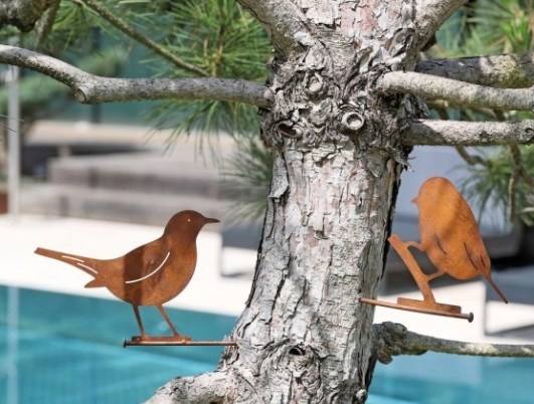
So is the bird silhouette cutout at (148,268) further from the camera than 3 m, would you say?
No

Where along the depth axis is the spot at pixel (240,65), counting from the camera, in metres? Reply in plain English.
From the look of it, the spot at pixel (240,65) is 2.12 m from the camera.

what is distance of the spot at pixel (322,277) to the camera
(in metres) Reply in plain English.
Looking through the camera, the spot at pixel (322,277) is about 1.41 m away.

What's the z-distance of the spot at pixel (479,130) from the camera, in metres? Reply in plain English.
From the viewpoint of this photo, the spot at pixel (479,130) is 1.38 m away.

